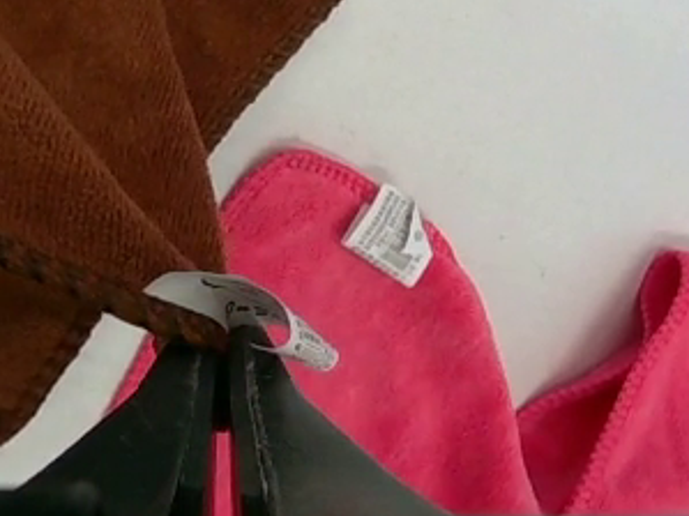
Judge whether the surface at (420, 28) lies more than 20 centimetres away from the camera. Yes or no?
yes
What distance separates the surface at (47, 353) from the camera?
About 19.6 centimetres.
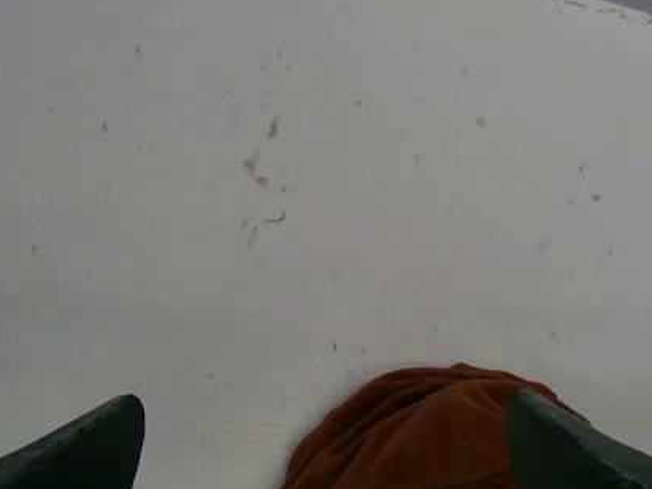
Judge whether the surface at (475, 469) lies more than 60 centimetres away from the camera. Yes or no?
no
What distance separates the surface at (224, 21) from the camera?
About 45.4 centimetres.
